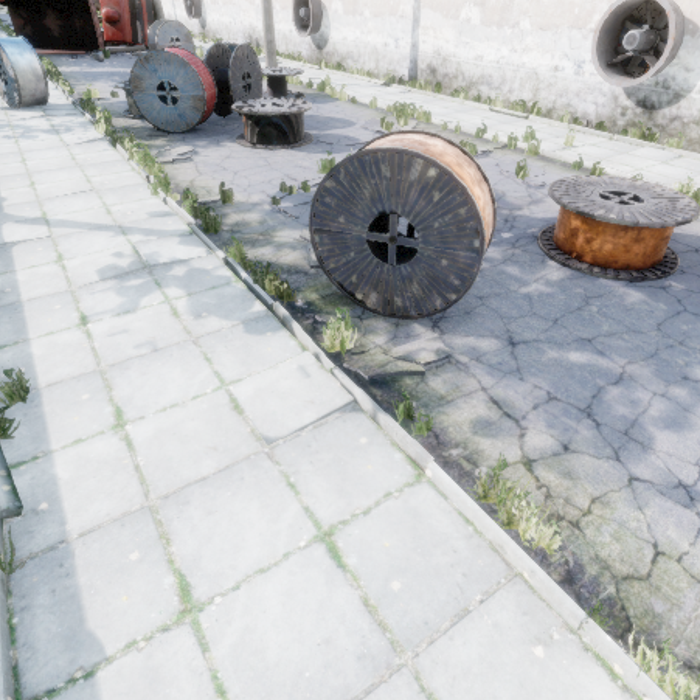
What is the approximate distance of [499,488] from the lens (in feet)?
12.9

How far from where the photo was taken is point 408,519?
397cm

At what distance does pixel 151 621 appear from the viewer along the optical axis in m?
3.39

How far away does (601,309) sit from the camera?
6.39 m

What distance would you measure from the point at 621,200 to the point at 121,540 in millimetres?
7641

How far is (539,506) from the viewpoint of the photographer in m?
3.73

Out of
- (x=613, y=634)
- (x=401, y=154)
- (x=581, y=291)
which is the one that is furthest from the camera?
(x=581, y=291)

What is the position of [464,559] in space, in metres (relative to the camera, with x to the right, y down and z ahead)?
(0.84, 1.50, 3.71)

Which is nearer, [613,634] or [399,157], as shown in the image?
[613,634]

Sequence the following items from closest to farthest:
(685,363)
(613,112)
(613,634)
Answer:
(613,634) < (685,363) < (613,112)

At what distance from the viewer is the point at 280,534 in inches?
153

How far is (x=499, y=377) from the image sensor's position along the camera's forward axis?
5.31 meters

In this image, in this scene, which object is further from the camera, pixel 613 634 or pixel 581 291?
pixel 581 291

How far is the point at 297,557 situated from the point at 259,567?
27cm

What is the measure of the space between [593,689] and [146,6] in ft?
127

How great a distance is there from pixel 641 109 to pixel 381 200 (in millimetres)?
12154

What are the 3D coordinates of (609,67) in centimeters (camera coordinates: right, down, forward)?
(732, -798, 1325)

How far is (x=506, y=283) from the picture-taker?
6.93 m

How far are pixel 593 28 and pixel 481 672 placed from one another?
16.4 metres

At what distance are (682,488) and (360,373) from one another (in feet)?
9.88

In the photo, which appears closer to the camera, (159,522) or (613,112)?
(159,522)

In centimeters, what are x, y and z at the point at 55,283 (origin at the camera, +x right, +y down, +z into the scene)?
(-406, -95, 689)

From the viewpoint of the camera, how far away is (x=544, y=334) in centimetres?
594
